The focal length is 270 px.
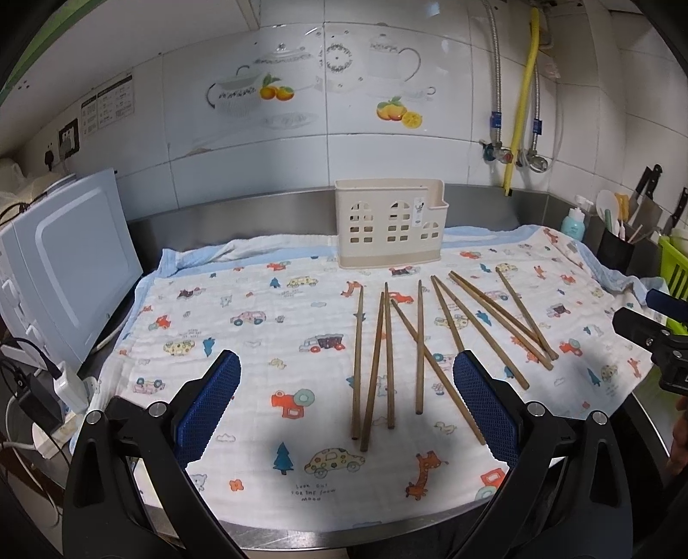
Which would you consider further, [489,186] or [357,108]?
[489,186]

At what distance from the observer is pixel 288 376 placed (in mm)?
271

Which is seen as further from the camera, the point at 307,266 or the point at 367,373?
the point at 307,266

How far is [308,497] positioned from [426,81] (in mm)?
674

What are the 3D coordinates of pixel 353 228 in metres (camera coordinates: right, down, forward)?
(0.010, -0.079, 0.422)

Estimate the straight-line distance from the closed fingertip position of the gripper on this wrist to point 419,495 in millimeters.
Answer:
157

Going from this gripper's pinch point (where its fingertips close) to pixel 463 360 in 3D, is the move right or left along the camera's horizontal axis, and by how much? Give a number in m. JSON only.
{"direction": "right", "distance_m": 0.051}

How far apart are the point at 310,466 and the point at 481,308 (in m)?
0.31

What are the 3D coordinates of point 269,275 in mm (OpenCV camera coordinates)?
(-133, -4, 444)

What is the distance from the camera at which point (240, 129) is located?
1.383 ft

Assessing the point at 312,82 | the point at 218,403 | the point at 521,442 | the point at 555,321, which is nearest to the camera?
the point at 521,442

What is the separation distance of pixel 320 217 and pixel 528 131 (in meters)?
0.58

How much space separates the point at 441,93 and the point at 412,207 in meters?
0.30

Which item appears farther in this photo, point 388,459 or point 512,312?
point 512,312

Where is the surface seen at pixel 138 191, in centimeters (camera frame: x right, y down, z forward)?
(-45.8, -19.1, 42.6)

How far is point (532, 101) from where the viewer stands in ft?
1.40

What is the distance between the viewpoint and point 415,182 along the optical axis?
448 millimetres

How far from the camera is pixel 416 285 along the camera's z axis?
412 millimetres

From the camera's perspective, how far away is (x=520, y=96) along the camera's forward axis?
0.41 m

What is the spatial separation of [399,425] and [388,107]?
1.752 feet

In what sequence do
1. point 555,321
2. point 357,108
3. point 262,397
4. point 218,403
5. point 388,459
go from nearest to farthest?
point 218,403, point 388,459, point 262,397, point 555,321, point 357,108

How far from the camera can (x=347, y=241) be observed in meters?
0.43

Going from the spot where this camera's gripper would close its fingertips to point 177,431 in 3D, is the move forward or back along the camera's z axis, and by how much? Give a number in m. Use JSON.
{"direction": "back", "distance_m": 0.074}

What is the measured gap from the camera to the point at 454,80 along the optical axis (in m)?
0.42

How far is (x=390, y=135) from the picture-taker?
1.578ft

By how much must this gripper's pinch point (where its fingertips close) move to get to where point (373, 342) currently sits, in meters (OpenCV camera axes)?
(0.033, 0.043, 0.185)

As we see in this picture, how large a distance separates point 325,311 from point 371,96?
415mm
